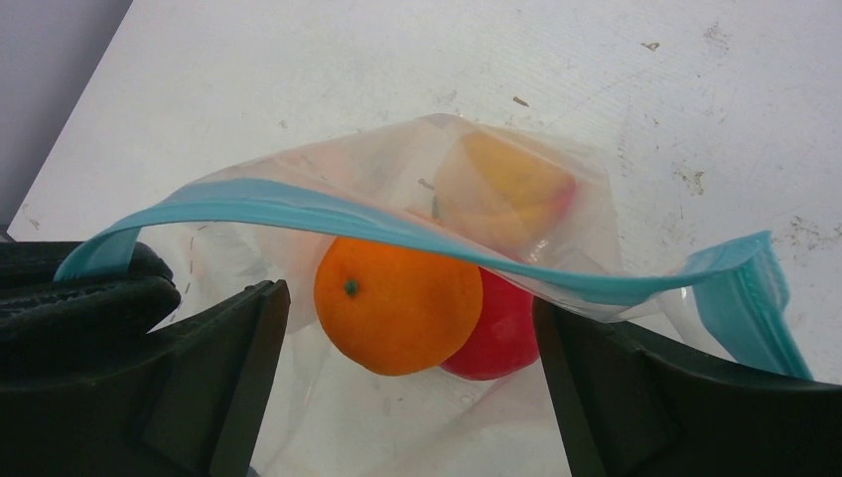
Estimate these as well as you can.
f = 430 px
Input: Along the approach vector, what's the offset from the TCP to the orange round at [395, 293] (millimetres)? Number only.
Output: 8
Input: Left/right offset of the orange round at [395, 293] with respect to the end effector (millimetres)? Number only. Count left as positive.
Output: 5
